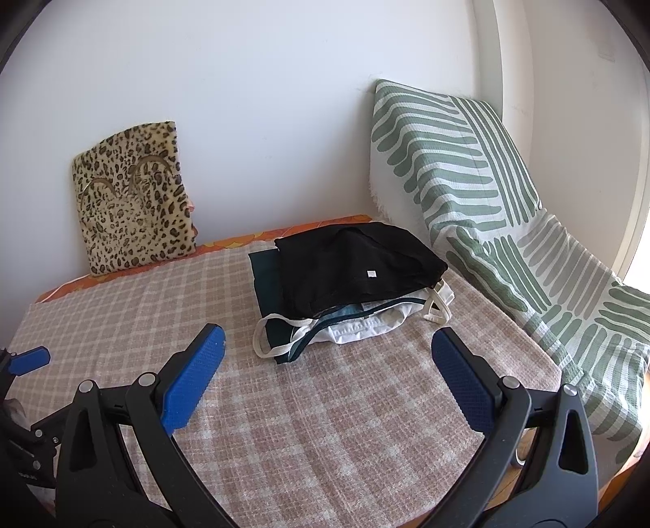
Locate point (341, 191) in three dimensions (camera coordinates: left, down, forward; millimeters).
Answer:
(-41, -196, 729)

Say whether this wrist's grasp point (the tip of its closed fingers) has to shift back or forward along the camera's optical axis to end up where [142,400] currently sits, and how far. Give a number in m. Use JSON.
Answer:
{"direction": "back", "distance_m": 0.078}

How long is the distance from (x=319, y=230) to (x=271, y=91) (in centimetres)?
40.1

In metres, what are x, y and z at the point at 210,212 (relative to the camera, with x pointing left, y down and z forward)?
(0.316, -0.123, 0.621)

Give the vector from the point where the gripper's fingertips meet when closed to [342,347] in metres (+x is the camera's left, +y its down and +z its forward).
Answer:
(-0.019, 0.086, 0.196)

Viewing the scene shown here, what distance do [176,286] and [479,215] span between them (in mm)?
768

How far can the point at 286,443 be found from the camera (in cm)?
22.9

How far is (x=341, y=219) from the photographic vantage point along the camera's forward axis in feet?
2.463

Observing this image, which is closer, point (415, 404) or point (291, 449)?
point (291, 449)

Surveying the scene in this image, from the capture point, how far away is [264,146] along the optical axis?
0.588 meters

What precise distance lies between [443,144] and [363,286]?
520 mm

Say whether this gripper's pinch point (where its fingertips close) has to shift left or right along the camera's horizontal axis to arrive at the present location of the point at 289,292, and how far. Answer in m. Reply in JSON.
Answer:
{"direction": "left", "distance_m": 0.048}

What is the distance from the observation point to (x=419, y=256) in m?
0.354

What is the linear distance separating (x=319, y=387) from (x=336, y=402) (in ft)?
0.095

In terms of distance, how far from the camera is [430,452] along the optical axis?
20.0 centimetres

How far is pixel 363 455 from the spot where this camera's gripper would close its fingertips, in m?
0.200

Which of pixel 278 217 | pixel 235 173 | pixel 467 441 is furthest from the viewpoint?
pixel 278 217

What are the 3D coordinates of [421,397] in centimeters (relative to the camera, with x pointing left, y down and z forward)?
(-12.0, 17.7, 26.6)

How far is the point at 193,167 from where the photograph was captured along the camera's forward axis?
0.544m

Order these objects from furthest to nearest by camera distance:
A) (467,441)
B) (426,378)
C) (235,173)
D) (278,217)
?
(278,217)
(235,173)
(426,378)
(467,441)

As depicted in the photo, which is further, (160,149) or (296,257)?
(160,149)

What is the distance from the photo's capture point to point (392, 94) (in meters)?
0.576

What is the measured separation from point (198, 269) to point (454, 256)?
0.572 meters

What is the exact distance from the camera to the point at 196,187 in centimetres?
57.3

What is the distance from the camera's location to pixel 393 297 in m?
0.320

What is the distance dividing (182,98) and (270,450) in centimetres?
70.7
